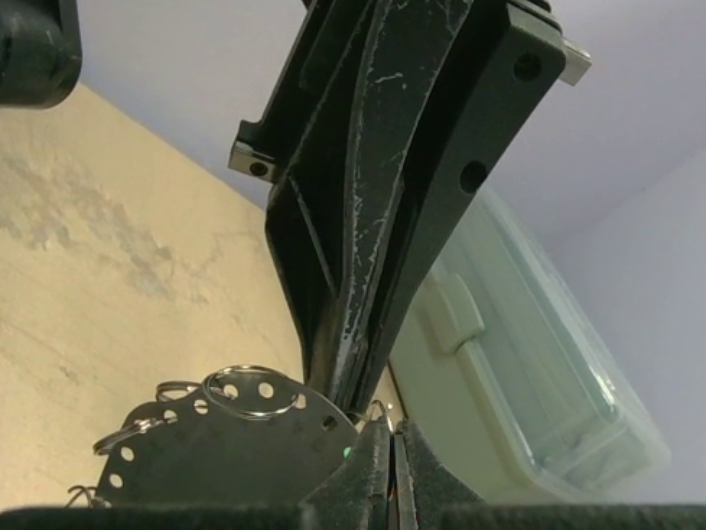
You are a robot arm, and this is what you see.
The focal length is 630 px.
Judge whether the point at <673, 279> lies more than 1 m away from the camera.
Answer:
no
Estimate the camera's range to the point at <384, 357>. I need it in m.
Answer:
approx. 0.177 m
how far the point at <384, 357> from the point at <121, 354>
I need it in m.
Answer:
approx. 0.305 m
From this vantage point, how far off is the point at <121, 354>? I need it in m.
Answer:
approx. 0.432 m
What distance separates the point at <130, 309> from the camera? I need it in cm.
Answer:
approx. 46.9 cm
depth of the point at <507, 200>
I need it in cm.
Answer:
approx. 89.7 cm
